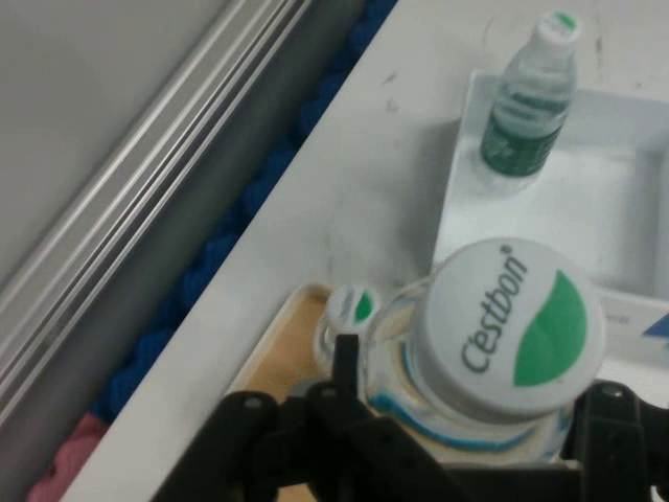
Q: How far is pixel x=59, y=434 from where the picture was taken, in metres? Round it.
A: 0.74 m
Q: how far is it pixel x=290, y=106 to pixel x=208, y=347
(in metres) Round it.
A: 0.46 m
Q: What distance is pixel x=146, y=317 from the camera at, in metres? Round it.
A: 0.80 m
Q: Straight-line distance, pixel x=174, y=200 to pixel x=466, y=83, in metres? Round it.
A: 0.36 m
